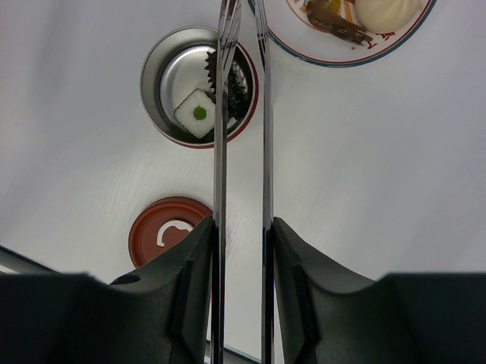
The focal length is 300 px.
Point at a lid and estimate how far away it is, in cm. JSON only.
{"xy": [169, 219], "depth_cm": 34.6}
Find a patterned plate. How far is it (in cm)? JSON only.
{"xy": [307, 43], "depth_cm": 31.2}
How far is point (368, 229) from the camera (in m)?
0.358
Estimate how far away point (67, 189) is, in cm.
35.6
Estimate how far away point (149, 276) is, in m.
0.076
